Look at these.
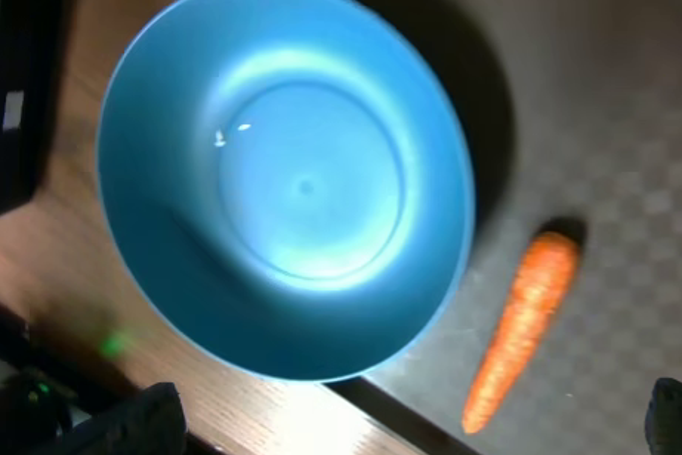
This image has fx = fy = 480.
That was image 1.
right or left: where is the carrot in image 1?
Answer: right
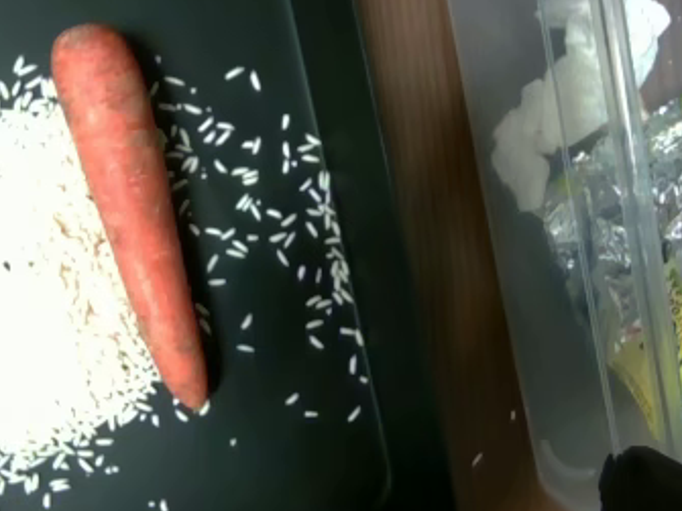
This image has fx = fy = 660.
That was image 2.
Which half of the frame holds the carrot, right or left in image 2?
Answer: left
